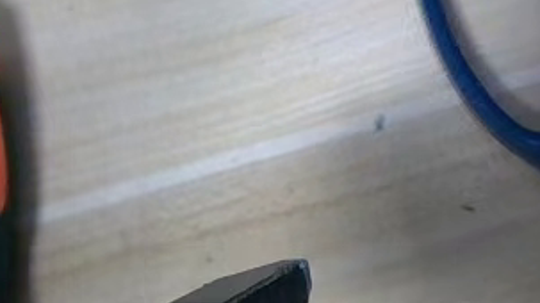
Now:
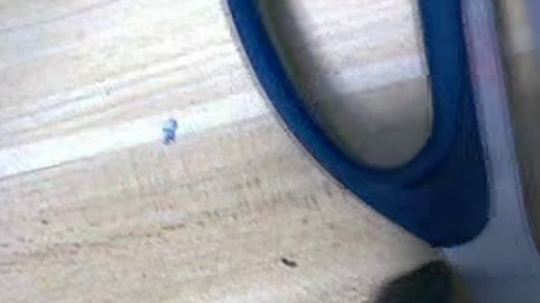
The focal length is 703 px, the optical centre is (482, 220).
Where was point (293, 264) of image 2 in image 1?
[471, 209]
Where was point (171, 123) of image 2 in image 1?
[380, 117]
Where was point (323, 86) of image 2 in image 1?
[493, 84]
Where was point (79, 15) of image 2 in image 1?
[312, 48]
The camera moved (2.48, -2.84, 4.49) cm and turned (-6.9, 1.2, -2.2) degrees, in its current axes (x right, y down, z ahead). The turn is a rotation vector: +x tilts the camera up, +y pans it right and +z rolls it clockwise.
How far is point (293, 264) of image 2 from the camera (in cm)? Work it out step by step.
Match in image 1: (471, 209)
Lens distortion: small
With the camera's turn undone = (471, 209) rotated by (6.9, -1.2, 2.2) degrees = (458, 123)
Shift in x = 458 − 293 = 165 px
Pixels from centre = 458 − 482 = -24 px
Depth = (focal length × move right − pixels from centre × move ahead) / shift = (703 × 2.48 − (-24) × 4.49) / 165 = (1743.44 − (-107.76)) / 165 = 1851.2 / 165 = 11.2 cm
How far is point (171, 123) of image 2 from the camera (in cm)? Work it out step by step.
Match in image 1: (380, 117)
Lens distortion: small
With the camera's turn undone = (380, 117) rotated by (6.9, -1.2, 2.2) degrees = (368, 24)
Shift in x = 368 − 171 = 197 px
Pixels from centre = 368 − 482 = -114 px
Depth = (focal length × move right − pixels from centre × move ahead) / shift = (703 × 2.48 − (-114) × 4.49) / 197 = (1743.44 − (-511.86)) / 197 = 2255.3 / 197 = 11.4 cm
